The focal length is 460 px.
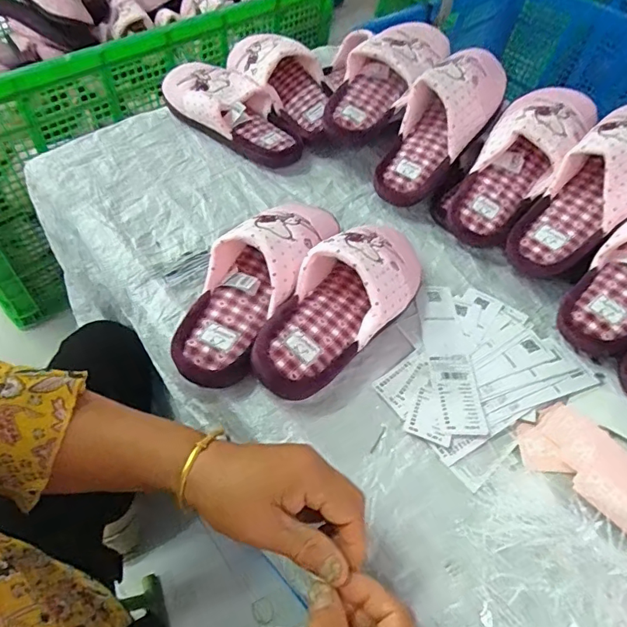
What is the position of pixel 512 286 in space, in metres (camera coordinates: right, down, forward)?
(0.248, -0.034, 0.575)

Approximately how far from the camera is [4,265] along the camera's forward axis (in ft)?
2.964

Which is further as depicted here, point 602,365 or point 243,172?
point 243,172

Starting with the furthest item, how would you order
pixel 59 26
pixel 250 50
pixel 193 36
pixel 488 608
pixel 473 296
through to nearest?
pixel 59 26 > pixel 193 36 > pixel 250 50 > pixel 473 296 > pixel 488 608

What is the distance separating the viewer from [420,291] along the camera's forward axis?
54.3 cm

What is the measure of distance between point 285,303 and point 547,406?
282mm

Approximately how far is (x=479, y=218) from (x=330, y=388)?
0.294m

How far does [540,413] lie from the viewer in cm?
45.7

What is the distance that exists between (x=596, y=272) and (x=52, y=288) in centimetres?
102.4

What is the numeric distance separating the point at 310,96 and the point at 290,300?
399mm

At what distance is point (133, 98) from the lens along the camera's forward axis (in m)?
0.915

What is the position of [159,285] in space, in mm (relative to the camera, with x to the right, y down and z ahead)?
(-171, -31, 508)

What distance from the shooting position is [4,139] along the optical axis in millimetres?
787

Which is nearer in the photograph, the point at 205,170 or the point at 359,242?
the point at 359,242

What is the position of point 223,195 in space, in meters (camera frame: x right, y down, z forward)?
(-0.120, -0.158, 0.616)

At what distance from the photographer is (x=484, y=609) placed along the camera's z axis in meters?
0.349

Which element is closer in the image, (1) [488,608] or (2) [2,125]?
(1) [488,608]

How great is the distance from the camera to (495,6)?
3.805 feet

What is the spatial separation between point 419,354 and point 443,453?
0.358 feet

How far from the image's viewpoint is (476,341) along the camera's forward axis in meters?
0.501

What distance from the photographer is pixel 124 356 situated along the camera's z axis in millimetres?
635

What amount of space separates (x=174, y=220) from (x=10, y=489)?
345 mm

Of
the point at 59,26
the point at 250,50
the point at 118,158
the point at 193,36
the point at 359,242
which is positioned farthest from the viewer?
the point at 59,26
